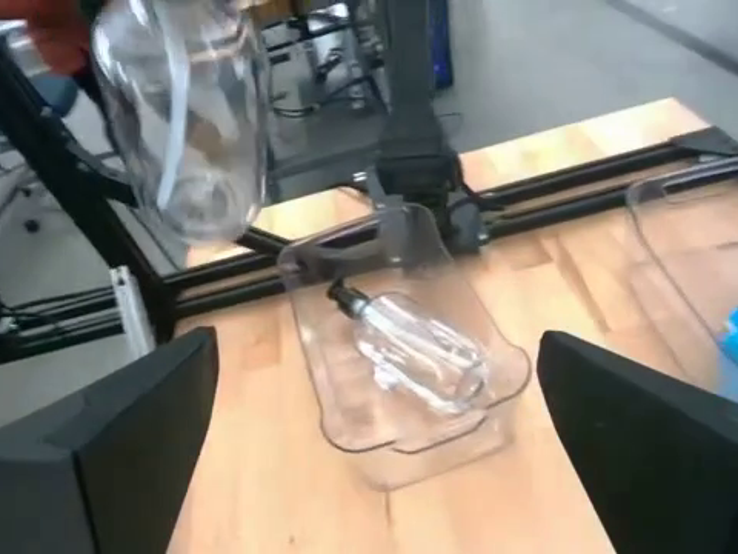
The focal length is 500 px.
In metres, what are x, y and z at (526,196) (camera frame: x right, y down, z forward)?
(0.210, -0.109, 0.677)

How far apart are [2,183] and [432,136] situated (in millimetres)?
3930

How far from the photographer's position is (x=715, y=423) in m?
0.069

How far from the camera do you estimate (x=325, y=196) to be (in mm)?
790

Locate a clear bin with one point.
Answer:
(405,362)

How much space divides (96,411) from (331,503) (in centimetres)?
42.9

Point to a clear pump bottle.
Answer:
(179, 108)

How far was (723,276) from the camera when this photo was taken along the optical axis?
0.543 metres

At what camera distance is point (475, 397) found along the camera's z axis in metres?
0.493

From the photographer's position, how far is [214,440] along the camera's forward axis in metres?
0.518

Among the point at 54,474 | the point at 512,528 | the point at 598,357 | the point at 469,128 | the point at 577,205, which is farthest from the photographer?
the point at 469,128

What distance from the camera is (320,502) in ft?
1.477

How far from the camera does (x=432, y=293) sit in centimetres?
60.1

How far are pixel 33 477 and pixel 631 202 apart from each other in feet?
2.283

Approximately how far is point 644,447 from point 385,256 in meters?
0.566

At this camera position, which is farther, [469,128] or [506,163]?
[469,128]

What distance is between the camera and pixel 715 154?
0.655 meters

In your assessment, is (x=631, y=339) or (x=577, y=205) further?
(x=577, y=205)

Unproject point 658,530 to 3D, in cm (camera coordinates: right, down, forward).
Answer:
(4.3, 3.8, 7.7)
